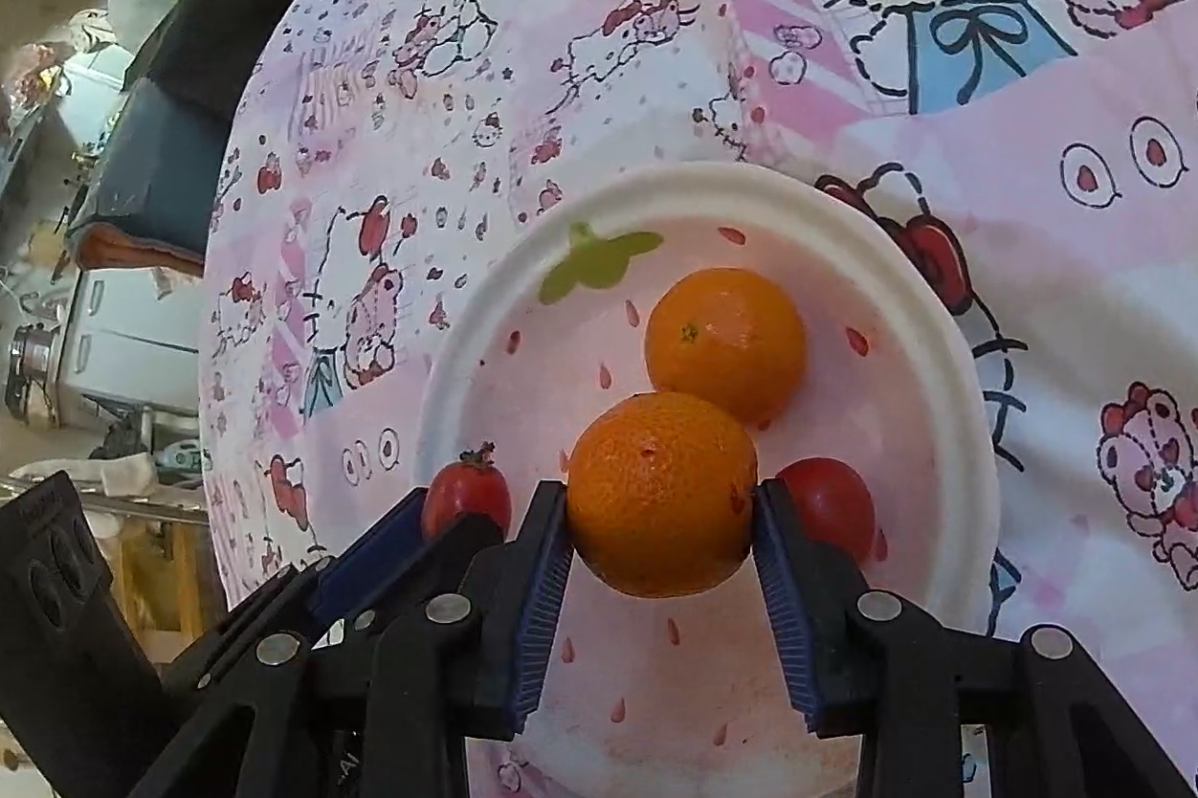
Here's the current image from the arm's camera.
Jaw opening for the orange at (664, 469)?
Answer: 3.6 cm wide.
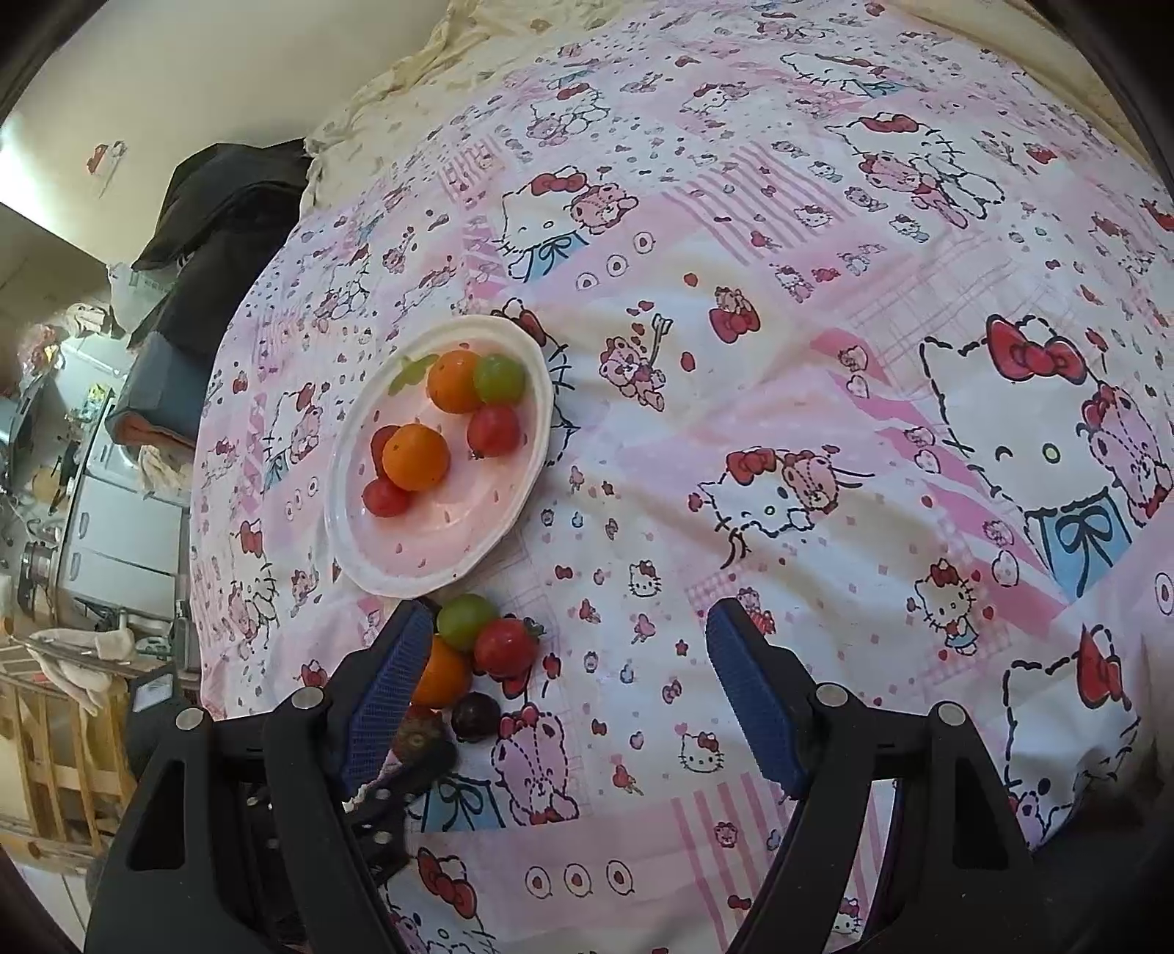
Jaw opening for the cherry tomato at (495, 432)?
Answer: 3.3 cm wide.
